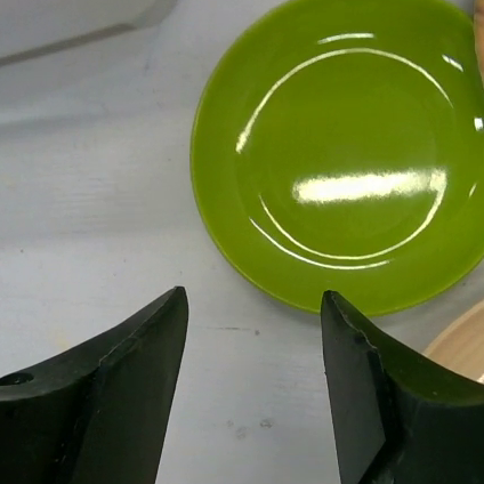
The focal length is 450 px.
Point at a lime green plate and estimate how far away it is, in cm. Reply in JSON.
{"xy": [359, 142], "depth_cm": 21.2}
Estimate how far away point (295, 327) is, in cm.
22.7
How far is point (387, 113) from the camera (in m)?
0.207
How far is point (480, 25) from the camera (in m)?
0.178
